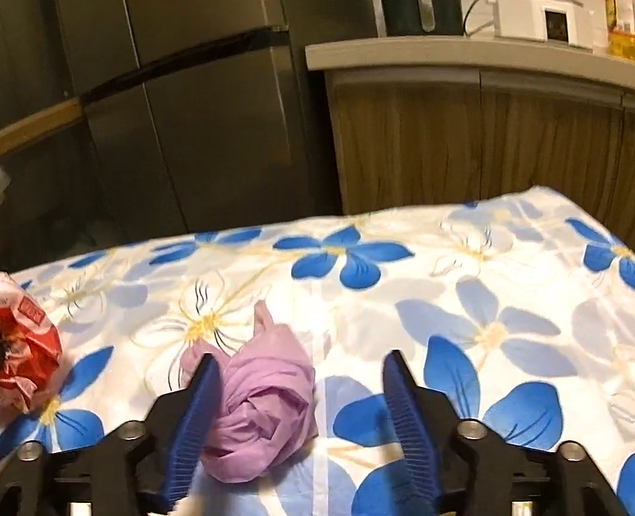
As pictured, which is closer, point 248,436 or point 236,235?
point 248,436

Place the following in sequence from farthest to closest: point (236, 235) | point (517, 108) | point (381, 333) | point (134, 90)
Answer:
point (134, 90) → point (517, 108) → point (236, 235) → point (381, 333)

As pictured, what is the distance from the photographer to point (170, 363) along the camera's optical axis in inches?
6.89

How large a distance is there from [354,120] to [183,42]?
0.395 metres

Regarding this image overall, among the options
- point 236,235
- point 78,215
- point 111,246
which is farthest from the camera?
point 111,246

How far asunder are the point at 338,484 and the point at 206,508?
0.051 metres

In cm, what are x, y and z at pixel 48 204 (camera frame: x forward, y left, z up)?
(91.8, 85.2, 18.1)

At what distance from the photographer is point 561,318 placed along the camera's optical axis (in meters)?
0.188

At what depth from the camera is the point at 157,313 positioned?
0.704 ft

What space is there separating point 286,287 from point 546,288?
177 mm

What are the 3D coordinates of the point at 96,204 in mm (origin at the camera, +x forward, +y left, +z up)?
(1088, 763, 194)

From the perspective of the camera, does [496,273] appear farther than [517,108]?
No

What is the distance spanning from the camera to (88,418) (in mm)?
144

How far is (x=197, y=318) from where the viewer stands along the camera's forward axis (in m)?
0.205

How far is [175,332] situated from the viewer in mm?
196

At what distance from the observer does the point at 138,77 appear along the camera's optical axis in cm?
70.9

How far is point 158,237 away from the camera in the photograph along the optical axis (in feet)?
3.277

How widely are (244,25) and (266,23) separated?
44 millimetres

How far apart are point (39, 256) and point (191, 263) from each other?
3.330 ft

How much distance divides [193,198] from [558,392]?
0.848 meters

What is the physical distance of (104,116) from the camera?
83.3cm

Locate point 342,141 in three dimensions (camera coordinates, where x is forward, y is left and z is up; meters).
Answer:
(0.756, -0.055, 0.251)

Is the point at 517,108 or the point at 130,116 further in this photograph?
the point at 130,116
